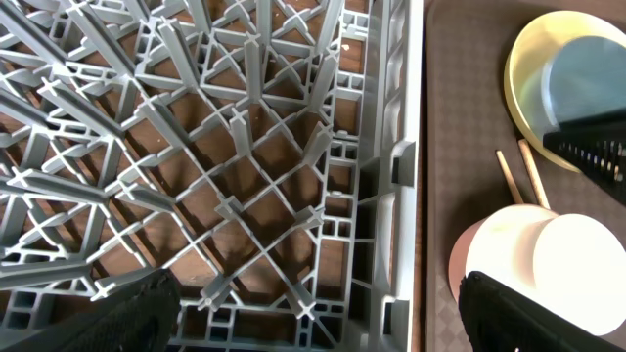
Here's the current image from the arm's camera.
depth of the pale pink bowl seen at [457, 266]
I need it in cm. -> 26.7 cm
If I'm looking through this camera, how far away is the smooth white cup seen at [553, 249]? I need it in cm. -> 20.9 cm
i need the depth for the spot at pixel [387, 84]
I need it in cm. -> 24.7 cm
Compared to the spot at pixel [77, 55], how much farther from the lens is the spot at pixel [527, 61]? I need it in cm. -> 7.4 cm
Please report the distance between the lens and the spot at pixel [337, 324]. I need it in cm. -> 25.5 cm
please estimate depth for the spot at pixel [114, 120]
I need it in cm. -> 25.6 cm
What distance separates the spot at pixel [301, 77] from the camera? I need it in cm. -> 29.2 cm
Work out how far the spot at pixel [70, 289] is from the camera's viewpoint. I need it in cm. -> 22.9 cm
